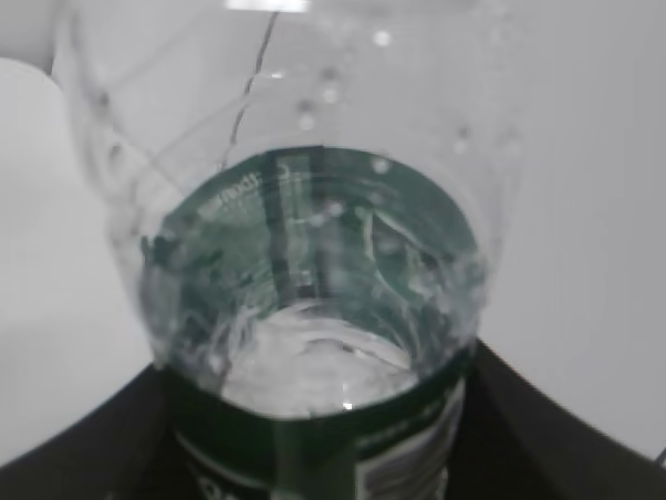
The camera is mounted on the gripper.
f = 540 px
Point x=594, y=405 and point x=581, y=468 differ in depth, and the closer of them is point x=581, y=468.
Point x=7, y=207 and point x=123, y=308 differ in depth, and the closer of them is point x=123, y=308.
Point x=162, y=458 and point x=99, y=272 differ in depth, and the closer of them is point x=162, y=458.
From the viewpoint of this photo, point x=114, y=294 is 39 centimeters away.
The distance separating point x=594, y=405 and point x=99, y=272 is roughly 36 centimeters.
